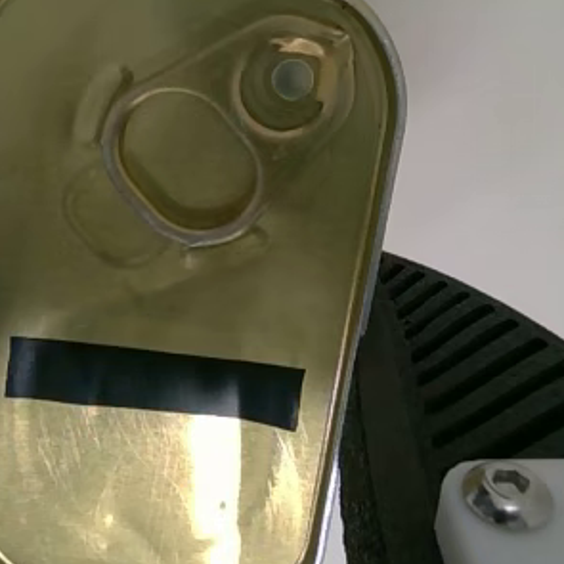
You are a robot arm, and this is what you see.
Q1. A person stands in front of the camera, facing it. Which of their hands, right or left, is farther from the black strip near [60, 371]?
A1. Left.

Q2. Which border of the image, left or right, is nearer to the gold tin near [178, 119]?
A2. Left.

